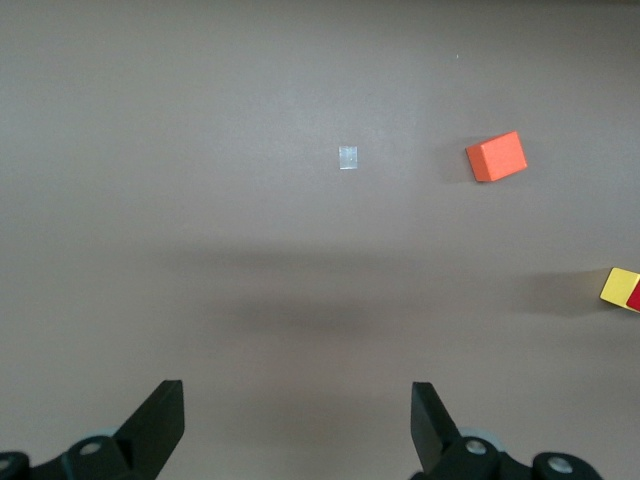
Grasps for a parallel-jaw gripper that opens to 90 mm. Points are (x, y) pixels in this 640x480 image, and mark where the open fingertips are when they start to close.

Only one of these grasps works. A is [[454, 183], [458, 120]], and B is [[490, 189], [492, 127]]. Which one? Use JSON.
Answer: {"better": "B", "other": "misses"}

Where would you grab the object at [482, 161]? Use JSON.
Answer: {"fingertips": [[486, 129], [498, 185]]}

